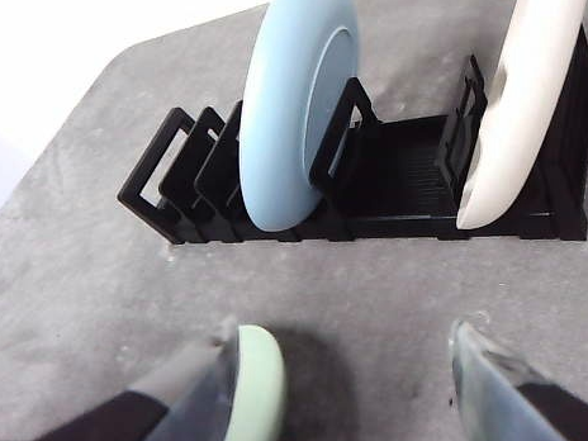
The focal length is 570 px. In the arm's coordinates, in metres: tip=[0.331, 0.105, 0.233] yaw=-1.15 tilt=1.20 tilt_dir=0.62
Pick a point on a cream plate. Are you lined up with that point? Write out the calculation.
Cream plate: at (527, 70)
Where the gripper would land, going straight down: below the picture
Offset right in the picture ≈ 0.064 m
Offset up in the picture ≈ 0.154 m
Picture right, in the arm's axes = (cos(yaw), sin(yaw)) = (cos(-1.15), sin(-1.15)) = (0.408, -0.913)
Picture up, in the arm's axes = (-sin(yaw), cos(yaw)) = (0.913, 0.408)
Move = offset right × picture right + offset up × picture up = 0.064 × (0.408, -0.913) + 0.154 × (0.913, 0.408) = (0.167, 0.004) m
Target = tip + move = (0.331, 0.105) + (0.167, 0.004) = (0.498, 0.109) m
Distance to move = √(0.167² + 0.004²) = 0.167 m
Lined up (within 0.02 m)? 0.167 ≥ 0.02, so no
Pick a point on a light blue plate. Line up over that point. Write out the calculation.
Light blue plate: at (298, 109)
Where the gripper would land, going straight down: below the picture
Offset right in the picture ≈ -0.068 m
Offset up in the picture ≈ 0.231 m
Picture right, in the arm's axes = (cos(yaw), sin(yaw)) = (cos(-1.15), sin(-1.15)) = (0.408, -0.913)
Picture up, in the arm's axes = (-sin(yaw), cos(yaw)) = (0.913, 0.408)
Move = offset right × picture right + offset up × picture up = -0.068 × (0.408, -0.913) + 0.231 × (0.913, 0.408) = (0.183, 0.156) m
Target = tip + move = (0.331, 0.105) + (0.183, 0.156) = (0.514, 0.261) m
Distance to move = √(0.183² + 0.156²) = 0.240 m
Lined up already (within 0.02 m)? 0.240 ≥ 0.02, so no
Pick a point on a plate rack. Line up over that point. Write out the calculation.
Plate rack: at (406, 186)
Where the gripper would land, going straight down: below the picture
Offset right in the picture ≈ -0.039 m
Offset up in the picture ≈ 0.273 m
Picture right, in the arm's axes = (cos(yaw), sin(yaw)) = (cos(-1.15), sin(-1.15)) = (0.408, -0.913)
Picture up, in the arm's axes = (-sin(yaw), cos(yaw)) = (0.913, 0.408)
Move = offset right × picture right + offset up × picture up = -0.039 × (0.408, -0.913) + 0.273 × (0.913, 0.408) = (0.233, 0.147) m
Target = tip + move = (0.331, 0.105) + (0.233, 0.147) = (0.564, 0.252) m
Distance to move = √(0.233² + 0.147²) = 0.275 m
Lined up already (within 0.02 m)? 0.275 ≥ 0.02, so no
